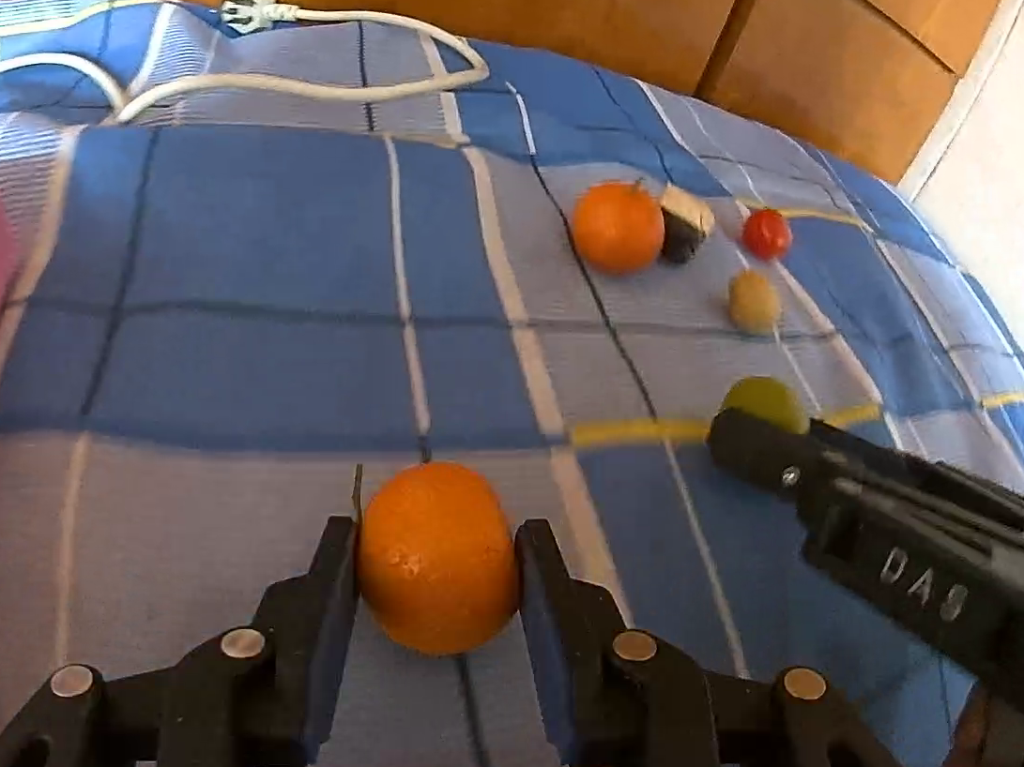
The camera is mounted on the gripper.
True or false: from the camera, it is false that the orange fruit located at column 437, row 578 is left of the red tomato located at column 766, row 234? false
Suppose the red tomato located at column 766, row 234 were placed in the orange fruit located at column 437, row 578's spot. Would it appear larger in the camera image than it does now? yes
Looking through the back of a transparency of this image, is the red tomato located at column 766, row 234 on the right or left of the orange fruit located at column 437, row 578? left
Sorting items by how far they are from the camera, farthest first, does the orange fruit located at column 437, row 578 come after the red tomato located at column 766, row 234? yes
